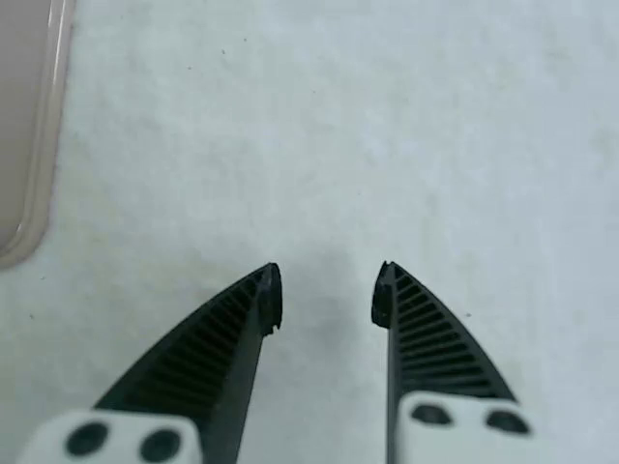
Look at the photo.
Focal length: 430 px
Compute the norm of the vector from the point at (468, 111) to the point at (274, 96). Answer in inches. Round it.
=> 4
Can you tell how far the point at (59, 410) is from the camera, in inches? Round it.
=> 8
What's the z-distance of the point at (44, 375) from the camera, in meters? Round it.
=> 0.19
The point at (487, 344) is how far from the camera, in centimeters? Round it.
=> 22
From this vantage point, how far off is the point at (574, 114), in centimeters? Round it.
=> 24
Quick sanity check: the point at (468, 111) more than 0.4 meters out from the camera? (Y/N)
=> N
